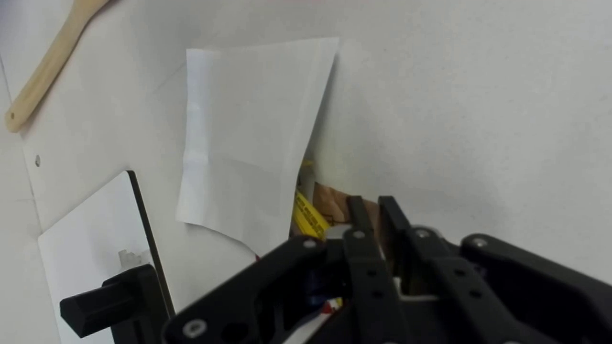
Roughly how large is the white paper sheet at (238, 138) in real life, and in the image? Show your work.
Actual size ~ 12.6 cm
Edge pixels: (214, 229), (264, 45)
Size in the image = sqrt((264 - 214)**2 + (229 - 45)**2) = 191 px
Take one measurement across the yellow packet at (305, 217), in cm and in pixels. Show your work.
Actual size ~ 1.3 cm
Edge pixels: (297, 225), (315, 209)
Size in the image = sqrt((315 - 297)**2 + (225 - 209)**2) = 24 px
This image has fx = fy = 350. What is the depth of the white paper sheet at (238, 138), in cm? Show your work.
Depth = focal length * actual size / size in the image = 350 * 12.6 / 191 = 23.1 cm
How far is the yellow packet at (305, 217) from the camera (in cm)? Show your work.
Depth = focal length * actual size / size in the image = 350 * 1.3 / 24 = 19.0 cm
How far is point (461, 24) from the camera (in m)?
0.157
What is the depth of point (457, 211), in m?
0.160
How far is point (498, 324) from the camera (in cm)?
7.6
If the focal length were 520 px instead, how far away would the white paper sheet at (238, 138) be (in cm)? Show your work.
Depth = focal length * actual size / size in the image = 520 * 12.6 / 191 = 34.3 cm
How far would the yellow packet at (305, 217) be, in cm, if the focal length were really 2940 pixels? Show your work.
Depth = focal length * actual size / size in the image = 2940 * 1.3 / 24 = 159.2 cm
